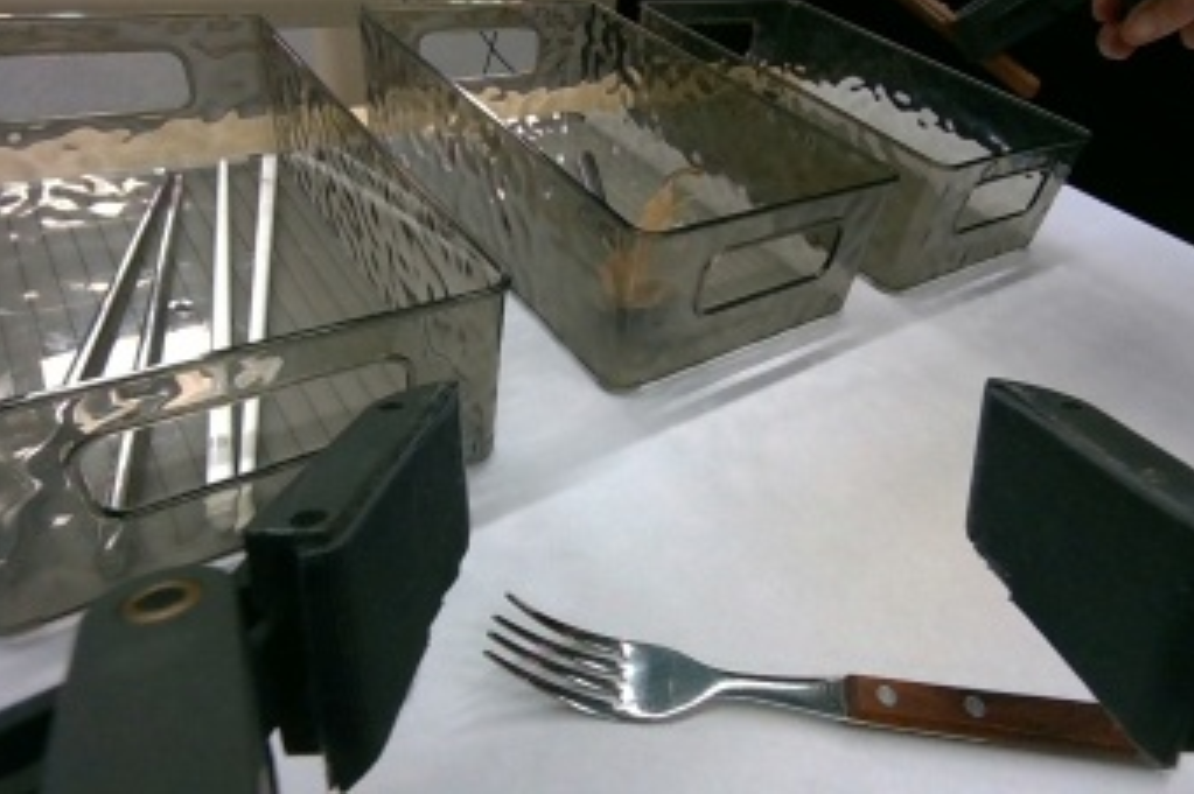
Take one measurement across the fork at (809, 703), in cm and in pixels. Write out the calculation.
Actual size ≈ 16.5 cm
Opposite edges: (496, 645), (1047, 747)
Size in the image = √((1047 − 496)² + (747 − 645)²) = 560 px
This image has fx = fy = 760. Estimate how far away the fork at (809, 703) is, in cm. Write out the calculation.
Distance from the camera = focal length × actual size ÷ size in the image = 760 × 16.5 ÷ 560 = 22.4 cm
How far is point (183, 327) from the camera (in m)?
0.297
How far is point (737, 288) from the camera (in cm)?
38.6
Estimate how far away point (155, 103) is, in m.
0.370
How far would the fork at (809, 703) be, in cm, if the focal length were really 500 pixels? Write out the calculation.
Distance from the camera = focal length × actual size ÷ size in the image = 500 × 16.5 ÷ 560 = 14.7 cm
